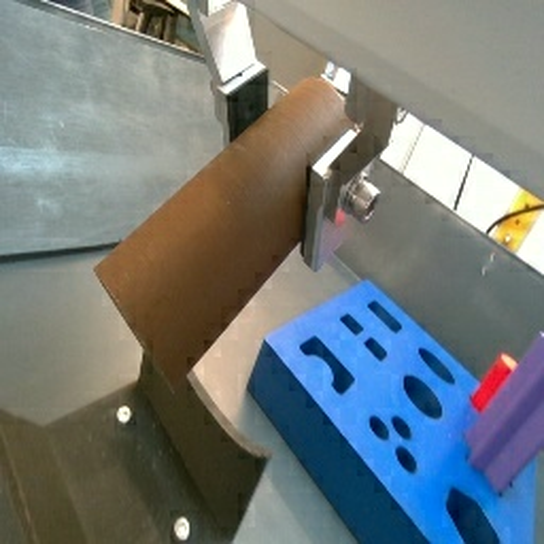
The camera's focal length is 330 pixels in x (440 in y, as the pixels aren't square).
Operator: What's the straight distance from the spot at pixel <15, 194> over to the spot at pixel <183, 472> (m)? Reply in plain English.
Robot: It comes to 0.258 m.
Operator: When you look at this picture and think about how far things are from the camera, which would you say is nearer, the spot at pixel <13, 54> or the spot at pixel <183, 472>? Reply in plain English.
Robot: The spot at pixel <183, 472> is closer to the camera.
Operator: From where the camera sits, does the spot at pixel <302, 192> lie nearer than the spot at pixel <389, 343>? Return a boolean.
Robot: true
